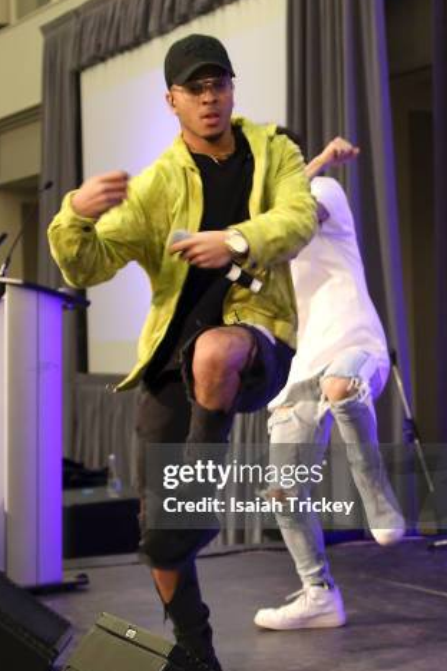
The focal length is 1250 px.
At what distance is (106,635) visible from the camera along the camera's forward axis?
2.08m

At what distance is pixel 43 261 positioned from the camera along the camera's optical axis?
30.4 feet

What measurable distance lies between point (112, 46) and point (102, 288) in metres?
1.60

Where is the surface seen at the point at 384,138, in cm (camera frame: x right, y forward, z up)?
(76, 590, 93)

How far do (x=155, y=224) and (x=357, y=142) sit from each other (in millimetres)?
3575

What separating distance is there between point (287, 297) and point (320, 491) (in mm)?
2955

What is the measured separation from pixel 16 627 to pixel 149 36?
18.2 ft

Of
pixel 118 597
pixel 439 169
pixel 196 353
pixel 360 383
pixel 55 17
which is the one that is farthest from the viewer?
pixel 55 17

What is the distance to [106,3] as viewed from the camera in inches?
331

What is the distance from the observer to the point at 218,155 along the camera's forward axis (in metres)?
2.71

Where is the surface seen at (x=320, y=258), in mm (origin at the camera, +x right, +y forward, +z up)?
(283, 3650, 224)

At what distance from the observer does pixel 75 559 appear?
5250 millimetres

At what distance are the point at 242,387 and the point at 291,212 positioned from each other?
372 mm

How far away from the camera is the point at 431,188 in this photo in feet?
25.4

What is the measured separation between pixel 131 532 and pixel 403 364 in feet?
4.79

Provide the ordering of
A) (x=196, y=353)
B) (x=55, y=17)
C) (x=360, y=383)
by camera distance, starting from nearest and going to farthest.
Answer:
(x=196, y=353), (x=360, y=383), (x=55, y=17)

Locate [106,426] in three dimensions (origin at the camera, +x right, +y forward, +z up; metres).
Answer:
(-0.78, 8.36, -0.61)

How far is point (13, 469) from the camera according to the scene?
4.19 m

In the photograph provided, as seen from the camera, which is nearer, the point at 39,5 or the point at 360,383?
the point at 360,383

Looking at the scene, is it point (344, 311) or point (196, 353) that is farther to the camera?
point (344, 311)

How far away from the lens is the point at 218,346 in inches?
97.0

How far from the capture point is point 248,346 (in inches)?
98.8

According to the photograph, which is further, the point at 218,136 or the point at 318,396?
the point at 318,396
